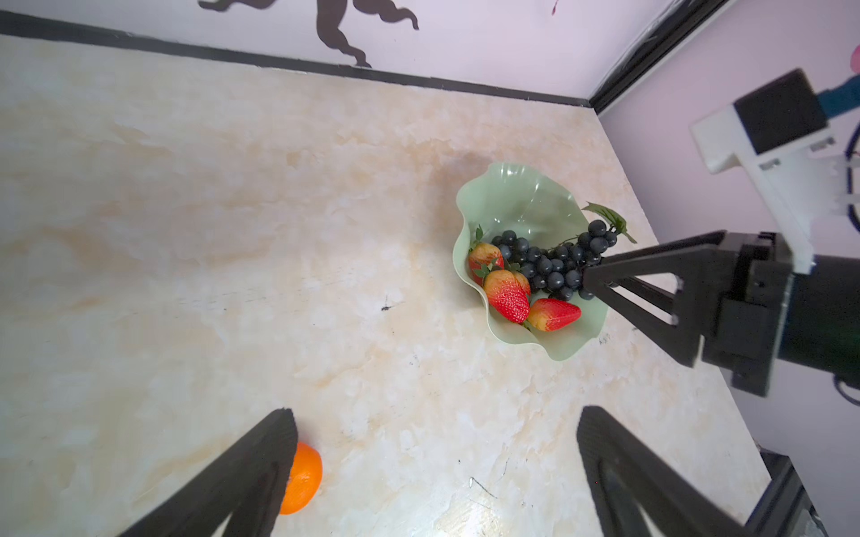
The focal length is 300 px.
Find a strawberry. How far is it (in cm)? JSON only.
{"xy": [553, 314], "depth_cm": 33.5}
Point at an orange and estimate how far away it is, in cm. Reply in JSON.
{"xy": [306, 474], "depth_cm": 22.0}
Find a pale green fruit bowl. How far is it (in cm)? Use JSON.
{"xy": [512, 198], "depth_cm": 40.5}
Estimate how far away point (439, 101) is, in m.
0.459
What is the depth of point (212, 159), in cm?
29.4
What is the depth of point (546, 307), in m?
0.339
